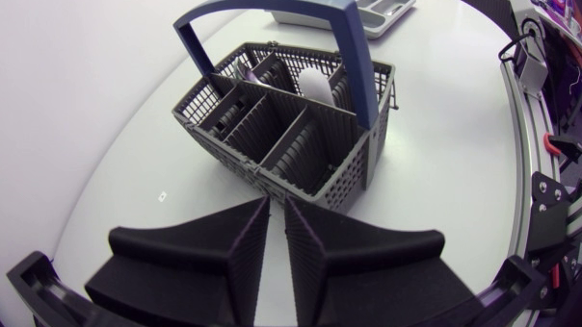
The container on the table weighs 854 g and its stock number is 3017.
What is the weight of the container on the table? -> 854 g
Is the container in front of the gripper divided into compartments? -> Yes, it is.
What is the distance between the camera and point (398, 180) (cm)? -> 24.1
closest to cam between point (449, 82) and point (411, 0)? -> point (449, 82)
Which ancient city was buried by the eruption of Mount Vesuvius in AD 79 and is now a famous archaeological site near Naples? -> The city was Pompeii.
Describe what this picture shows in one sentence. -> A robot gripper with dark fingers faces a plastic cutlery basket with a few items inside, standing on a white table.
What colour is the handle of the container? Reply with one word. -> Blue
